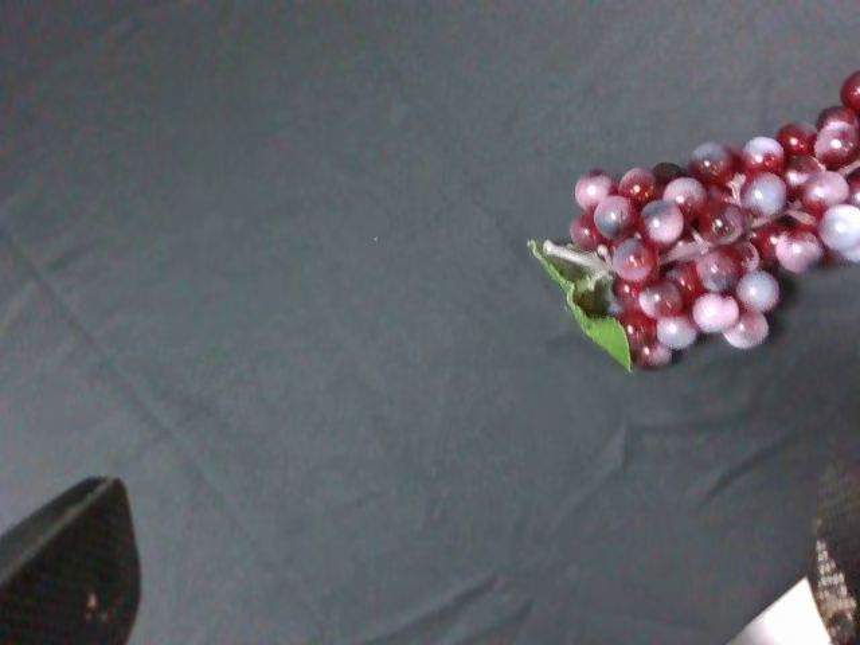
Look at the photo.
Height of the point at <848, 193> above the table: 4.7 cm
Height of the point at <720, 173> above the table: 4.0 cm
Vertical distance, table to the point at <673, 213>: 5.1 cm
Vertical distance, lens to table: 41.0 cm
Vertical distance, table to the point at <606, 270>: 3.8 cm
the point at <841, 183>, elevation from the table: 4.8 cm
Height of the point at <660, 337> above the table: 2.8 cm
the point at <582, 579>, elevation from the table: 0.0 cm
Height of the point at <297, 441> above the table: 0.0 cm
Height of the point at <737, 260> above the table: 4.0 cm
